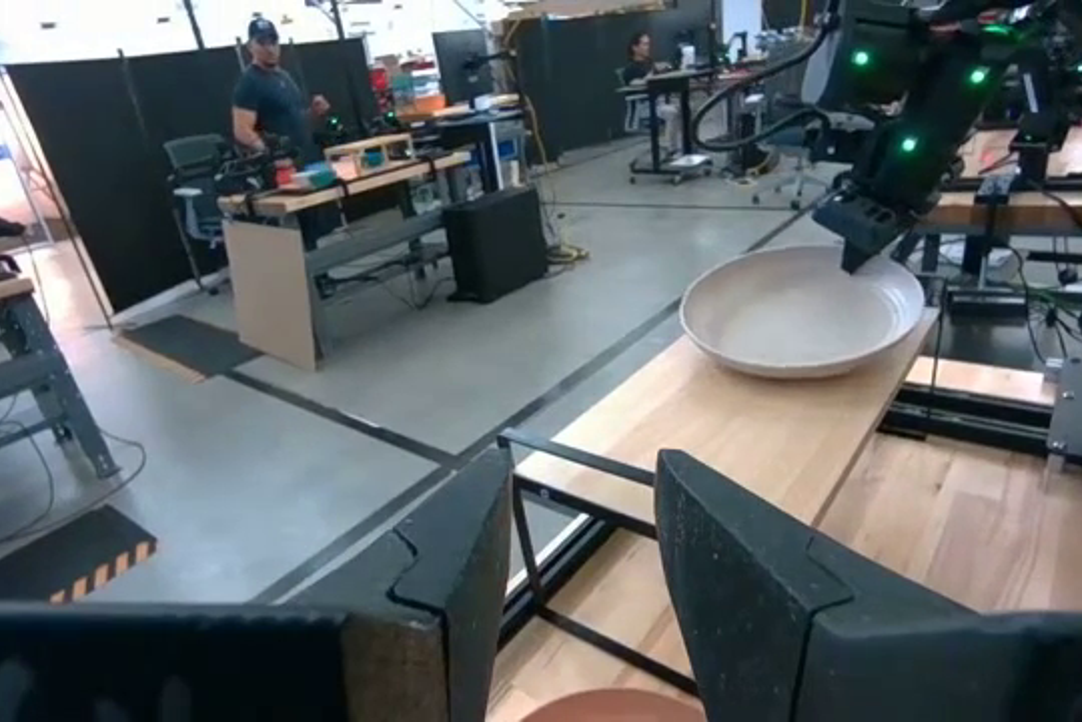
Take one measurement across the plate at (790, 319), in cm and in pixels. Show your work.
Physical span ≈ 19.6 cm
Edges: (680, 312), (920, 312)
Apparent span = 920 − 680 = 240 px
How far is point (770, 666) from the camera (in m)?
0.067
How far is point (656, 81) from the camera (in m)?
5.228
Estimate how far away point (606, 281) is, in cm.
402.0
